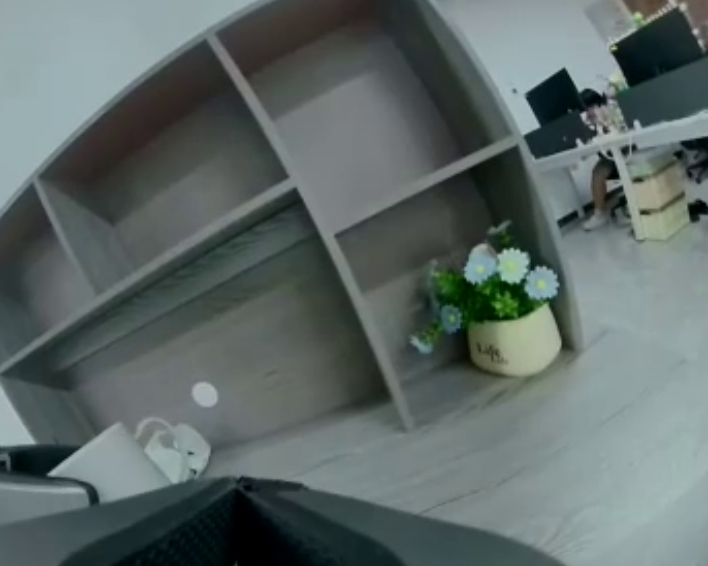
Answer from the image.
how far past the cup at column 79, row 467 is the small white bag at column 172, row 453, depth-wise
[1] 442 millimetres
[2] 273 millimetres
[2]
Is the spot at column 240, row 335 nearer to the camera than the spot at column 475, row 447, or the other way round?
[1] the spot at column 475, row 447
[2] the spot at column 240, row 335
[1]
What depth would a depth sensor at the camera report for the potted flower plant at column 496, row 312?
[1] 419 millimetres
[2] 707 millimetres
[1]
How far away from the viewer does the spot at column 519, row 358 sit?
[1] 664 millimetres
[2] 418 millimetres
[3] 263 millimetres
[2]
